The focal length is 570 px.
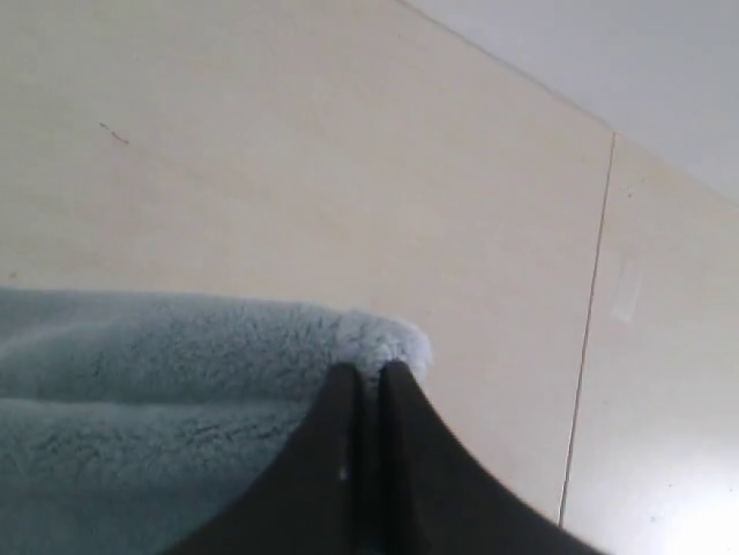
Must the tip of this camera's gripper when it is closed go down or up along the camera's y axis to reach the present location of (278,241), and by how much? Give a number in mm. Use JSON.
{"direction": "up", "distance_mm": 44}

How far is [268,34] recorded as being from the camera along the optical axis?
484 millimetres

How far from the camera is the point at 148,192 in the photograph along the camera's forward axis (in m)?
0.415

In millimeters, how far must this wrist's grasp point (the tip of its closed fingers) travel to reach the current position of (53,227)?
339

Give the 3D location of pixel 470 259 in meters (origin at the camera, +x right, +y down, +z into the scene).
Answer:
(0.098, 0.003, 0.542)

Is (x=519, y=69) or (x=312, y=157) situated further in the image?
(x=519, y=69)

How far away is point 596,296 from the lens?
0.615m

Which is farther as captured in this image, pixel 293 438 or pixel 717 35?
pixel 717 35

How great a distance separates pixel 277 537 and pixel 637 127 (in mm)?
694

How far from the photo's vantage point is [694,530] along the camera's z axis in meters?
0.627

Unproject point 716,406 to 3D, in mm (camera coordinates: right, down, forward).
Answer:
(411, 176, 676)

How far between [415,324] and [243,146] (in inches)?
8.25

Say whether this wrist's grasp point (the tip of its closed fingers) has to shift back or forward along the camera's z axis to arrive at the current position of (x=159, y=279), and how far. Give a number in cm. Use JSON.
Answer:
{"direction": "forward", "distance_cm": 28.7}

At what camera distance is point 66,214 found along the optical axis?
1.270 feet

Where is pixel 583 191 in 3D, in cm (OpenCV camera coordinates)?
(24.0, -7.2, 63.3)

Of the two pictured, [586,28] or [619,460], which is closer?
[586,28]

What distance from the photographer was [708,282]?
2.322ft

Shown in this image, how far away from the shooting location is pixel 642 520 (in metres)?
0.594

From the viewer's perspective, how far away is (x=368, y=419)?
10.3cm

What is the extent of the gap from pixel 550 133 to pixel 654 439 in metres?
0.349

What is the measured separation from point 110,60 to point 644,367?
59.8 centimetres

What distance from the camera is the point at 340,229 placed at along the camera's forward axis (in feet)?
1.583

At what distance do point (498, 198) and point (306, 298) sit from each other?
0.765 feet

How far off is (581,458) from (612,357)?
0.113 metres

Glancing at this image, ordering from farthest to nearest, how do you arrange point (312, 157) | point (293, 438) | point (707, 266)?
point (707, 266) → point (312, 157) → point (293, 438)

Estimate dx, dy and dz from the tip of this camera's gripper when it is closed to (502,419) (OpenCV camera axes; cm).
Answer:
(12.6, 11.9, 40.9)

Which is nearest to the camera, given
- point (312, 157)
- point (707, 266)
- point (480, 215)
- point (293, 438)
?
point (293, 438)
